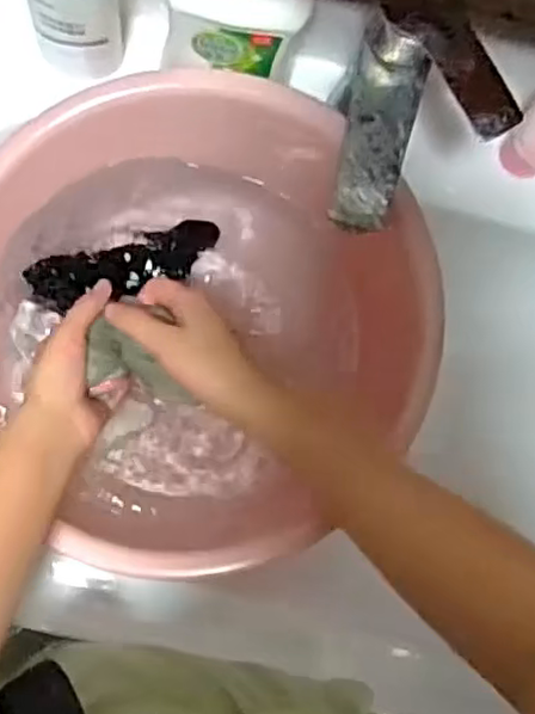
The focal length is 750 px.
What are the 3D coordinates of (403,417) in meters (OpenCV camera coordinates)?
(0.085, 0.040, 0.501)

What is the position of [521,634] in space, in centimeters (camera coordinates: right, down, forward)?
(12.0, 13.5, 37.8)

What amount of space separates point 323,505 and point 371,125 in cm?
24.0

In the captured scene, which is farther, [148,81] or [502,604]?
[148,81]

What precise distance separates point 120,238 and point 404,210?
8.33 inches

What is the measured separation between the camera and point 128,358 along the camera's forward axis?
48.8cm

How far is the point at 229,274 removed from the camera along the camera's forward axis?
0.611 metres

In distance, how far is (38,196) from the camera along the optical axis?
56.1 cm

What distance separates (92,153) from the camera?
0.566 metres

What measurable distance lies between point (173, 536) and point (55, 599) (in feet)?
0.352

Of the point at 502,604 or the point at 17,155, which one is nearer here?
the point at 502,604

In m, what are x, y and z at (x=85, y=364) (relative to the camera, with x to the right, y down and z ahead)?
(-0.120, 0.005, 0.475)

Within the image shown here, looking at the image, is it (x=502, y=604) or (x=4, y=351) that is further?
(x=4, y=351)

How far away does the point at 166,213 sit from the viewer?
0.640m

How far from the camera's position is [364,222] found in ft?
1.627

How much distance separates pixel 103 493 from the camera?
1.797ft

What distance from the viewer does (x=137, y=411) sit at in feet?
1.885

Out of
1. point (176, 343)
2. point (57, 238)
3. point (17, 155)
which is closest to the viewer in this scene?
point (176, 343)

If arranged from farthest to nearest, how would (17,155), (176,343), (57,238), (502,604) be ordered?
(57,238) > (17,155) > (176,343) > (502,604)

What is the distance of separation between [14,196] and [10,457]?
22.6 cm

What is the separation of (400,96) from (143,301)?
0.688 feet

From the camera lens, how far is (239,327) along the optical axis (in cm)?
59.0

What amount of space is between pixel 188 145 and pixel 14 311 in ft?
0.609
